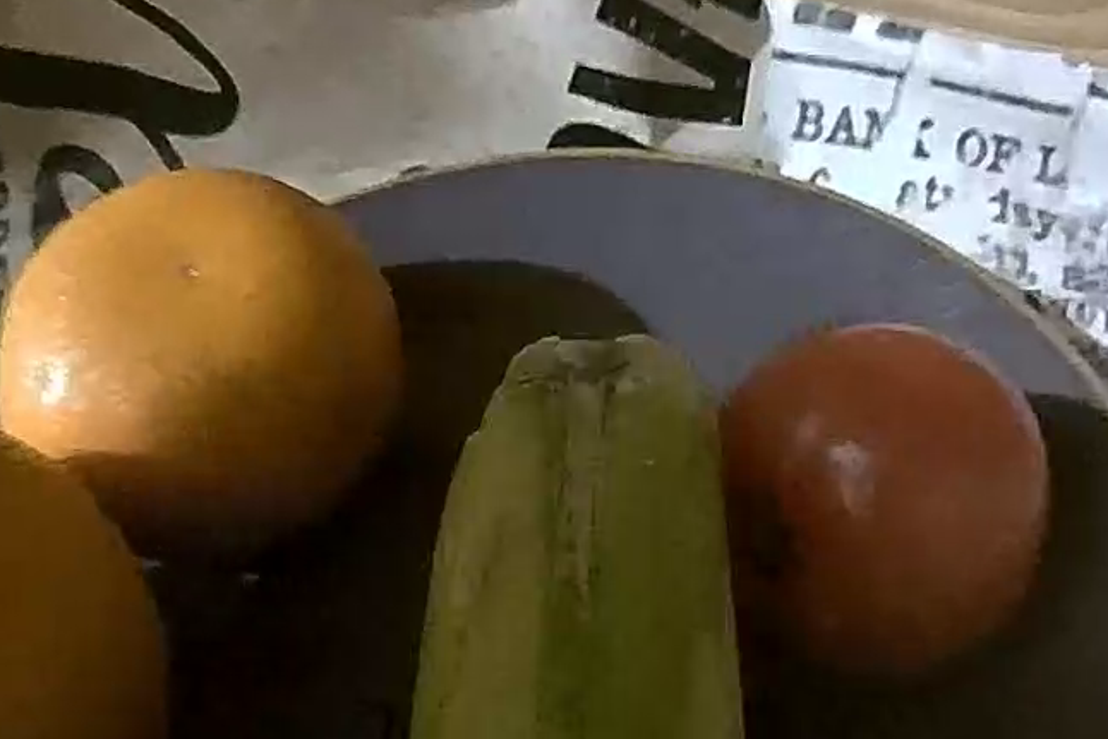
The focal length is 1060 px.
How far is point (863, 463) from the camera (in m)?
0.122
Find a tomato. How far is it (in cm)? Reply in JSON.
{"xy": [879, 453], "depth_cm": 12.2}
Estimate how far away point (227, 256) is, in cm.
14.2
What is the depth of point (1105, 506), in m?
0.147
